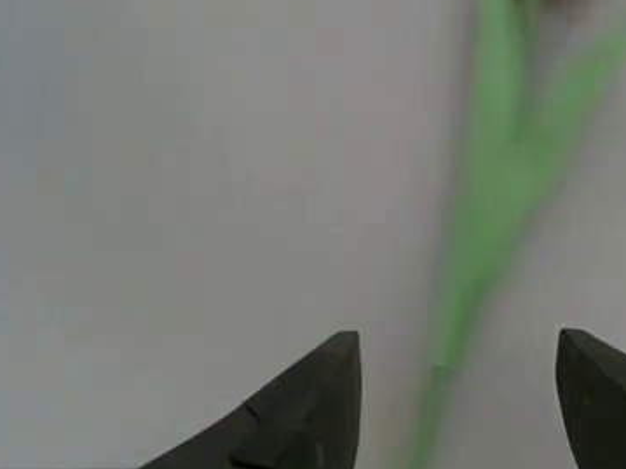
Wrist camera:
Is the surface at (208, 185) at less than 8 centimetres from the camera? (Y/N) N
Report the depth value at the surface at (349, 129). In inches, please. That's 6.3 inches.
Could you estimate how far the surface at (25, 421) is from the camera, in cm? Maybe 16.8 centimetres.
